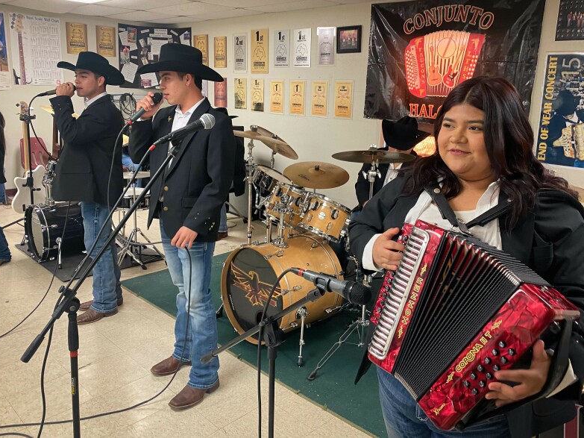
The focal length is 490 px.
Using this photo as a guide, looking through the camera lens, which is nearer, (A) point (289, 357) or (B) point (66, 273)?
(A) point (289, 357)

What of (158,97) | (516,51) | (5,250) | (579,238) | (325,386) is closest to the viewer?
(579,238)

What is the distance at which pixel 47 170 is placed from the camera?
4.30 metres

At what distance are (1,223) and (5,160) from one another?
1.21 metres

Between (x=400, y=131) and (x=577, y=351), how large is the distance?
2882 millimetres

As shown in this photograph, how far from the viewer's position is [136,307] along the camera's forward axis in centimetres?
366

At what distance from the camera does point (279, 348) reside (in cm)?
311

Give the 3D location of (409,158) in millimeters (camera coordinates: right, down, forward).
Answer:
(784, -404, 3273)

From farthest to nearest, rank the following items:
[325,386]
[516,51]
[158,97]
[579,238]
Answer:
[516,51] → [325,386] → [158,97] → [579,238]

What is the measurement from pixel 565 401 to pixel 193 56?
6.77ft

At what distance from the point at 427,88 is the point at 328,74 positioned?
1.20m

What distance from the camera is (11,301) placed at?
3.66m

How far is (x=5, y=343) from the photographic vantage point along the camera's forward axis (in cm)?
309

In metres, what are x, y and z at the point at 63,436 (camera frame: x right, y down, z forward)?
(-1.04, 0.99, 2.27)

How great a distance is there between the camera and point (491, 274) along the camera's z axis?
38.8 inches

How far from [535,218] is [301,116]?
14.8ft

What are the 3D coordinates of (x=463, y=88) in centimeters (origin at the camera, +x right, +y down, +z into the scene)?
(42, -32, 120)

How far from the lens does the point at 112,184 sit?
3210mm

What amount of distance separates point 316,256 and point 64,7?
4.59 m

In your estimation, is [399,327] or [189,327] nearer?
[399,327]

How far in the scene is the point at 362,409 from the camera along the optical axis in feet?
8.29

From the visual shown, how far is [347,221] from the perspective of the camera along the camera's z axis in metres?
3.06

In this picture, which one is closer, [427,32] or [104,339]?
[104,339]
